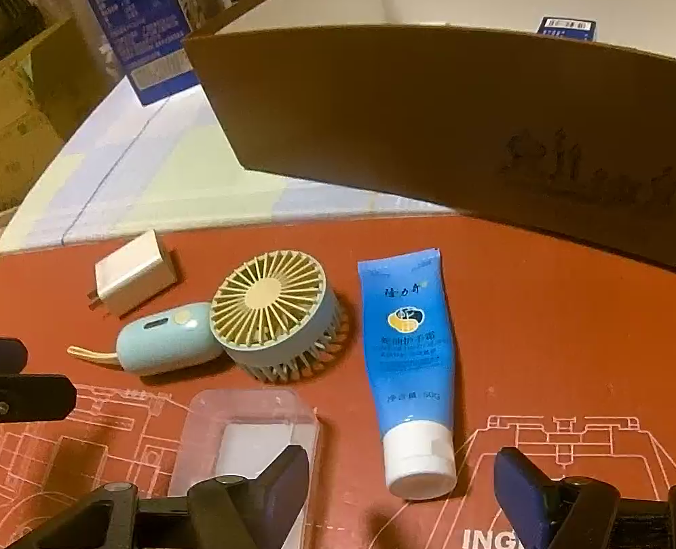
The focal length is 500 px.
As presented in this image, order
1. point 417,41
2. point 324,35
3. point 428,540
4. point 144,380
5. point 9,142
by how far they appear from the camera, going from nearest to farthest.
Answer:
1. point 428,540
2. point 417,41
3. point 324,35
4. point 144,380
5. point 9,142

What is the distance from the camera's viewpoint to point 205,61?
0.31 m

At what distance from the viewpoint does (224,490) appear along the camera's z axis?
0.290 feet

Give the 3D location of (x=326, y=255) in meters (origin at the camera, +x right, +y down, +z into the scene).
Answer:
(-0.007, -0.011, 0.305)

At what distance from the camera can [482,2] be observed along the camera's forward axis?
0.41m

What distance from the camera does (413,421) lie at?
190 millimetres

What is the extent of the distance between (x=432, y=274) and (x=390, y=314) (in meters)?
0.03

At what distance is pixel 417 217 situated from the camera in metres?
0.30

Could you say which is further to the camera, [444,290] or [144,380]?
[144,380]

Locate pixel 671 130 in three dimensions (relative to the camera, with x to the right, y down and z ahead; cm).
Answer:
(13.6, -6.5, 17.4)

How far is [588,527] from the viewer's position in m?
0.07

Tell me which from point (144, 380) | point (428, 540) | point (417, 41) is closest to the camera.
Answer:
point (428, 540)

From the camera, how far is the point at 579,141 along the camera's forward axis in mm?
209

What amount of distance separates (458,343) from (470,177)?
93 millimetres

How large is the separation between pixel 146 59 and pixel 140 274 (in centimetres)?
32.1

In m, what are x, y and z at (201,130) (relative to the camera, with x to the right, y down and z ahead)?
(-0.131, -0.139, 0.460)

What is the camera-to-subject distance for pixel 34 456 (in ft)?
0.87

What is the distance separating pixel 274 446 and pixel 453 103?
0.18 m

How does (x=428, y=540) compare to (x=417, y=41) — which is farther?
(x=417, y=41)

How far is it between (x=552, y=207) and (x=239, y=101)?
21.1 cm

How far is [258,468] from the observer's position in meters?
0.22

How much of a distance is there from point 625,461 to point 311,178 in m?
0.27

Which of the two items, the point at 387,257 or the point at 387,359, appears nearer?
the point at 387,359
